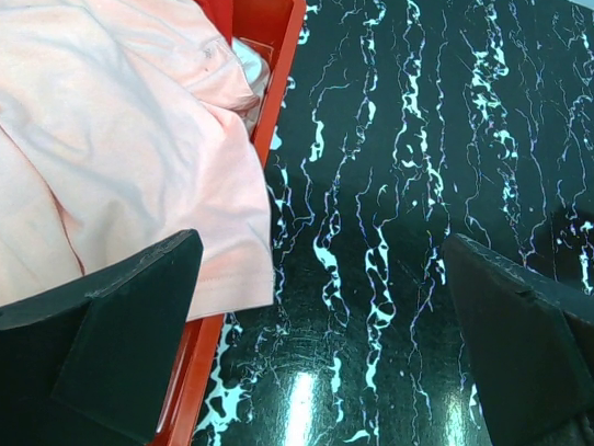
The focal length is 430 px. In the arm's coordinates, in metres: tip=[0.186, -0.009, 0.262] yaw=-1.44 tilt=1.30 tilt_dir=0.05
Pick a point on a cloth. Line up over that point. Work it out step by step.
Cloth: at (112, 147)
Going straight down, the gripper lands at: (247, 326)
Offset right in the image ≈ -0.109 m
Offset up in the image ≈ 0.096 m
Image right, in the arm's axes = (cos(yaw), sin(yaw)) = (cos(-1.44), sin(-1.44)) = (0.130, -0.991)
Image up, in the arm's axes = (-sin(yaw), cos(yaw)) = (0.991, 0.130)
Move = offset right × image right + offset up × image up = -0.109 × (0.130, -0.991) + 0.096 × (0.991, 0.130) = (0.081, 0.120) m
Goal = tip + move = (0.186, -0.009) + (0.081, 0.120) = (0.267, 0.111) m
Distance to move = √(0.081² + 0.120²) = 0.145 m
Lined up already (within 0.02 m)? 0.145 ≥ 0.02, so no
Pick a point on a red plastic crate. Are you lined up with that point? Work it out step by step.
Red plastic crate: at (267, 10)
Going straight down, the gripper lands at: (247, 326)
Offset right in the image ≈ -0.012 m, after correcting for the viewing angle (in raw pixels, the point is right of the landing spot)
Offset up in the image ≈ 0.310 m
Image right, in the arm's axes = (cos(yaw), sin(yaw)) = (cos(-1.44), sin(-1.44)) = (0.130, -0.991)
Image up, in the arm's axes = (-sin(yaw), cos(yaw)) = (0.991, 0.130)
Move = offset right × image right + offset up × image up = -0.012 × (0.130, -0.991) + 0.310 × (0.991, 0.130) = (0.306, 0.052) m
Goal = tip + move = (0.186, -0.009) + (0.306, 0.052) = (0.492, 0.043) m
Distance to move = √(0.306² + 0.052²) = 0.310 m
Lined up (within 0.02 m)? 0.310 ≥ 0.02, so no
